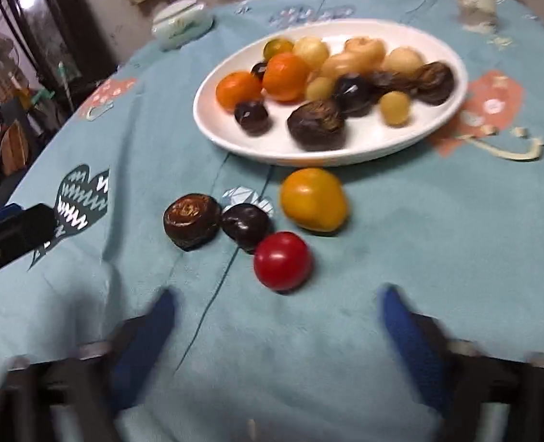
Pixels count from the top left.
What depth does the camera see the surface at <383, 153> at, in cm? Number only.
17.1

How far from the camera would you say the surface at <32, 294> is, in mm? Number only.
230

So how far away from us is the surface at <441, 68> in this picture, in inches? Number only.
7.4

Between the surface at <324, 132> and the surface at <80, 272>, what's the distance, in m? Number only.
0.236

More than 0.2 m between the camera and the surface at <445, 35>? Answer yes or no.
Yes

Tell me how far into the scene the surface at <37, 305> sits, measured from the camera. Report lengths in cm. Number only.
21.8

